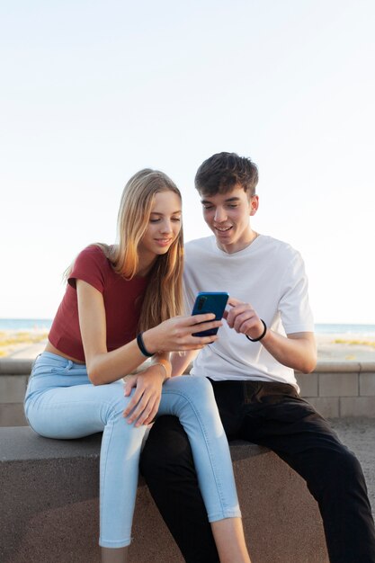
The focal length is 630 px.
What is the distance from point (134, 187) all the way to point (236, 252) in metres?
0.68

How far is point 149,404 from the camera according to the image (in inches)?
89.5

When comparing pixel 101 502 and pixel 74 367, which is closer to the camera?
pixel 101 502

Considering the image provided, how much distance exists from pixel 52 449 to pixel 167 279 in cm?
86

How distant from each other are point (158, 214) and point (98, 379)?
74 centimetres

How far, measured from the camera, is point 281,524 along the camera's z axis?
2.81 meters

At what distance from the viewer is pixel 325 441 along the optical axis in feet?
8.00

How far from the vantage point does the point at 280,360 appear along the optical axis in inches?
105

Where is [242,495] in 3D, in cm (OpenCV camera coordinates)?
(23, 92, 269)

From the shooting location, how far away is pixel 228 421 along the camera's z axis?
271cm

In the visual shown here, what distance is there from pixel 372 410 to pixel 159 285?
5.22m

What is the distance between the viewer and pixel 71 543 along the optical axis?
8.14 feet

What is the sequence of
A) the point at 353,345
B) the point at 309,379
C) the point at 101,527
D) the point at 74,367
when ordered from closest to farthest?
the point at 101,527, the point at 74,367, the point at 309,379, the point at 353,345

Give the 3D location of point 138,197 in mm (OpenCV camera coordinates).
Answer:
(-207, -353, 2646)

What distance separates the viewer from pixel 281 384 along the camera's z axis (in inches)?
114

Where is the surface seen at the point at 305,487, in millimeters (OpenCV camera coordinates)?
(536, 936, 2873)

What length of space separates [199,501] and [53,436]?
74cm

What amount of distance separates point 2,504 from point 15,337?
55050 mm

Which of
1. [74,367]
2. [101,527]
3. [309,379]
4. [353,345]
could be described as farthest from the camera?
[353,345]

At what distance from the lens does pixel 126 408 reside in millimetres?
2236

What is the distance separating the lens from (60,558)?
2.48m

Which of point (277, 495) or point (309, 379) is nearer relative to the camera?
point (277, 495)
